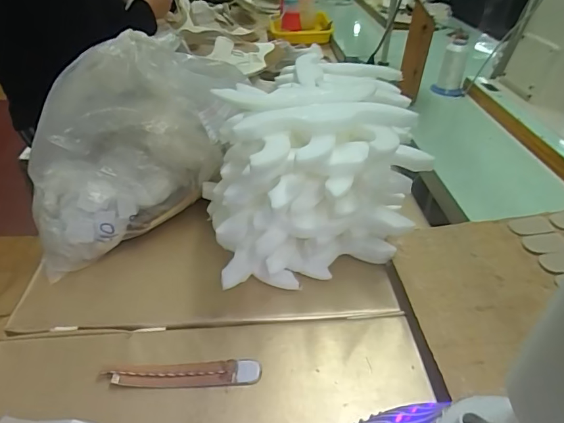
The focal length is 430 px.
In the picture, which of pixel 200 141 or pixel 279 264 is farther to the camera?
pixel 200 141

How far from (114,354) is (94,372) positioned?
24 millimetres

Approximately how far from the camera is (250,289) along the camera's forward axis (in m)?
0.51

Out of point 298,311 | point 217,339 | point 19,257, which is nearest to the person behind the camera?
point 217,339

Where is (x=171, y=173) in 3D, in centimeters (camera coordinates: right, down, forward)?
(-14.6, -5.1, 56.2)

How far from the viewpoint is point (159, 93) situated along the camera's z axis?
50.6 cm

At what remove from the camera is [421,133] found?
102.8 centimetres

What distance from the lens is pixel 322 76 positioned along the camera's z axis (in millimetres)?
743

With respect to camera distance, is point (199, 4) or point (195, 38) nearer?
point (195, 38)

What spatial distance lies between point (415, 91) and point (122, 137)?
1.943 ft

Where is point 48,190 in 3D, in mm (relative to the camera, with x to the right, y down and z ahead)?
(-273, -24, 501)

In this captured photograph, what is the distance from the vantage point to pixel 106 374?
0.41m

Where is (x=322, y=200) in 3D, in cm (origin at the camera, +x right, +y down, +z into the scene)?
(4.5, -1.3, 47.9)

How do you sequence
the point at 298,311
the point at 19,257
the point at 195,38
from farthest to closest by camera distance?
the point at 19,257 > the point at 195,38 > the point at 298,311

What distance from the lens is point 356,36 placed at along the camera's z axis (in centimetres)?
205.9

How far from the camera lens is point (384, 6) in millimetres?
1394

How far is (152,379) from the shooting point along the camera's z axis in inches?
15.85

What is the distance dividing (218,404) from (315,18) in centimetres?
113.8

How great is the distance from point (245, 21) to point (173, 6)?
318 millimetres

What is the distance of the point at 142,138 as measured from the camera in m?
0.53

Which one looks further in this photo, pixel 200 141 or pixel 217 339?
pixel 200 141

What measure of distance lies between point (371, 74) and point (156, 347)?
1.947 ft

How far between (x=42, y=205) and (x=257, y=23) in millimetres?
1019
